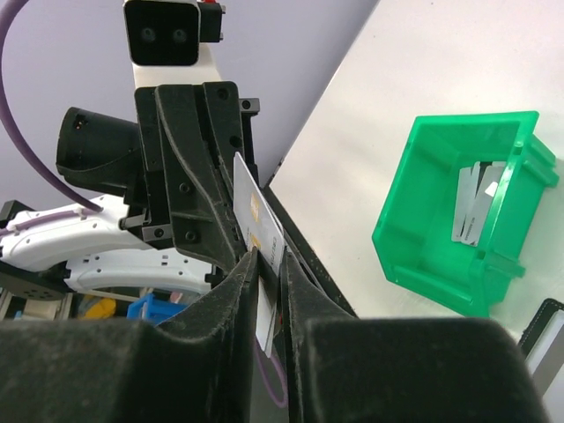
**How far away does the spot at pixel (21, 211) sit from the point where this was shot?**
419 mm

**How far away does the spot at pixel (385, 191) sit from the point where this was shot?**
478 mm

**How far away does the spot at pixel (449, 281) sit from the point where this was shot?**
366 mm

